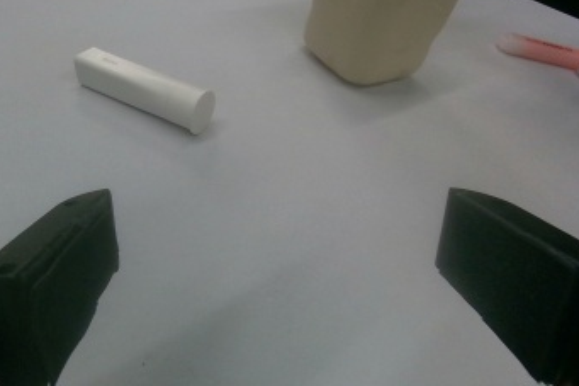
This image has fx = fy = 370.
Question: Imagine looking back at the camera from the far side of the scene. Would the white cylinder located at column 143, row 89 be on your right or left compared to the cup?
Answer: right

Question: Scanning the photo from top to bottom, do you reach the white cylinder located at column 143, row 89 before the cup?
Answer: no

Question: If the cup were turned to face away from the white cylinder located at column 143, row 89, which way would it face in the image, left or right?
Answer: right

